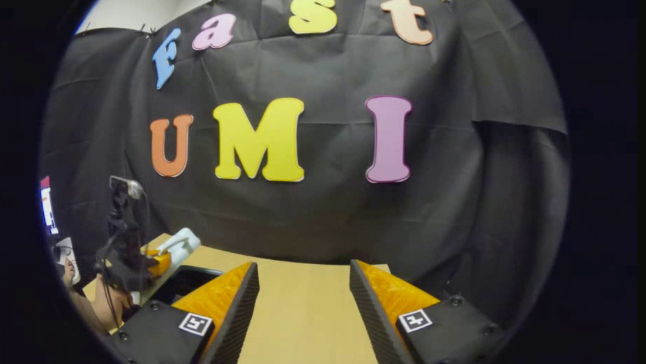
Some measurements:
which one closer to camera, the surface at column 128, row 104 or the surface at column 224, row 24?
A. the surface at column 224, row 24 B. the surface at column 128, row 104
Answer: A
How much distance separates the camera from the surface at column 382, row 71?
A. 17 cm B. 8 cm C. 33 cm D. 66 cm
Answer: D
Estimate the real-world distance between the surface at column 240, row 184 and the surface at column 406, row 68.
A. 44 cm B. 79 cm
Answer: B
Please tell me the depth of the surface at column 240, row 184 as seen from the camera.
A. 156 cm B. 80 cm
Answer: B
If I drew a straight line from the surface at column 224, row 24 to the surface at column 128, row 104, how long would it be?
A. 81 cm B. 171 cm
Answer: A
